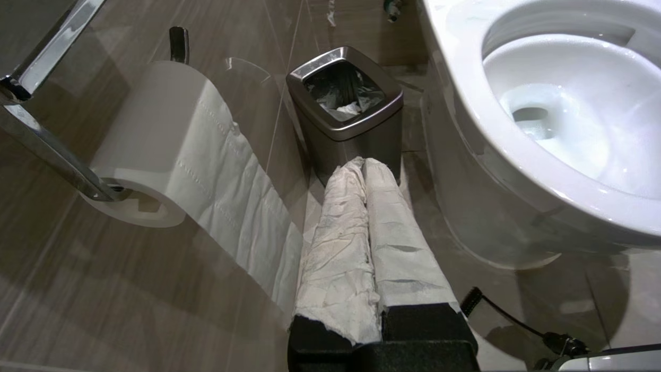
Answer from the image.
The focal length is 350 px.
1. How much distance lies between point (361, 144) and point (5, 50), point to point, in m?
0.599m
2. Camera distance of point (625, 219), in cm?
33.6cm
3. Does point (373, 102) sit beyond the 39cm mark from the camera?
yes
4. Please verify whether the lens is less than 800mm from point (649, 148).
yes
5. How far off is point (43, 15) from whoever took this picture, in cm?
11.7cm
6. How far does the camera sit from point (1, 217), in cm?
19.5cm
